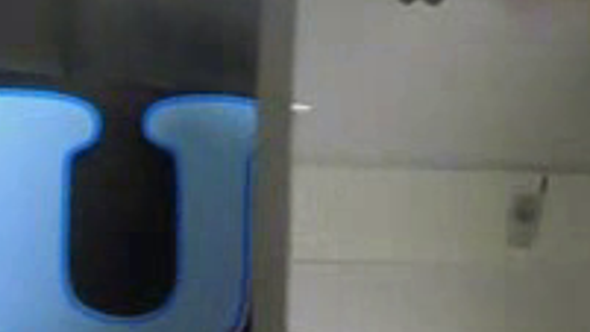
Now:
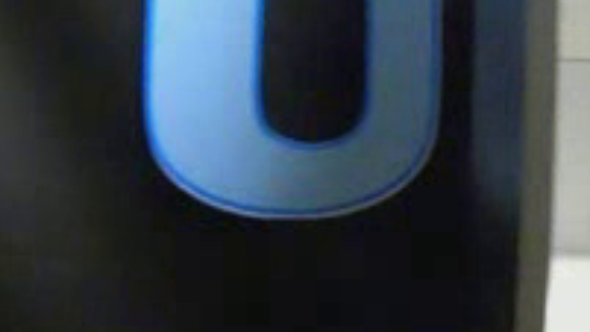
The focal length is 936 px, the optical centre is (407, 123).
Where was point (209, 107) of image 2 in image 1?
[18, 279]
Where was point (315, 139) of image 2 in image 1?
[125, 313]
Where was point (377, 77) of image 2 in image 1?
[186, 252]
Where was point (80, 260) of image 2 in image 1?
out of view
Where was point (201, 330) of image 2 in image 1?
out of view
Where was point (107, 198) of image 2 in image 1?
out of view
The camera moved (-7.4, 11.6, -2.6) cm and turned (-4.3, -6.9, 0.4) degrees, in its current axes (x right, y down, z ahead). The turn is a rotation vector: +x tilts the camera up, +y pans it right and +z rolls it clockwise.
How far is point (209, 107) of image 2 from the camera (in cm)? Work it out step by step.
In image 1: (18, 279)
Lens distortion: too large to triangulate
Estimated depth ≈ 85.3 cm
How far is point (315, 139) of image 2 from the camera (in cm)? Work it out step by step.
In image 1: (125, 313)
Lens distortion: too large to triangulate
Estimated depth ≈ 86.4 cm
